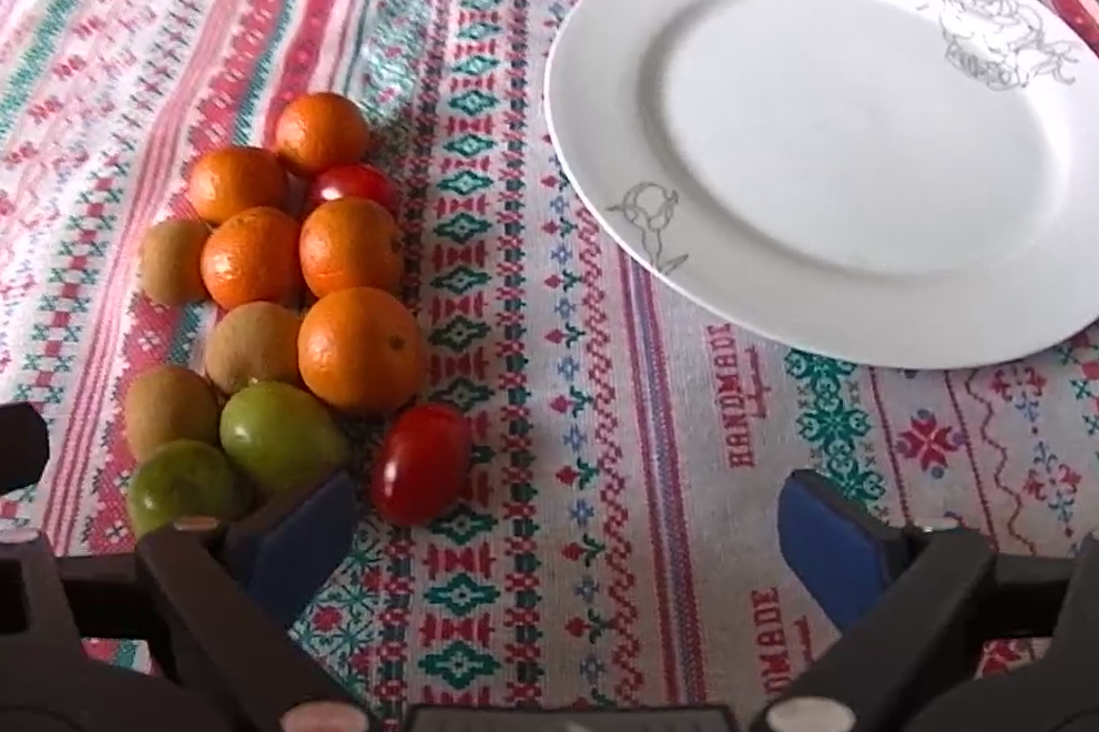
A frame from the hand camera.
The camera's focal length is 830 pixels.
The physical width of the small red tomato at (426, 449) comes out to 2.1 cm.
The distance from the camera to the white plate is 25.0 cm.
